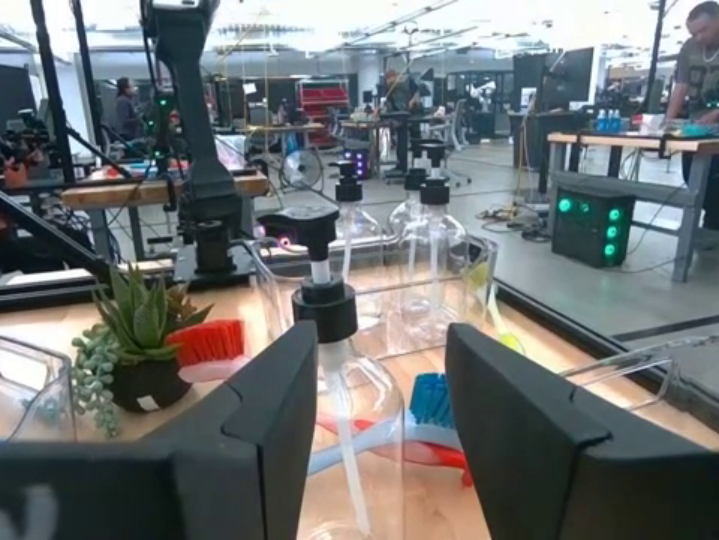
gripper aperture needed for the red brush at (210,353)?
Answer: 57 mm
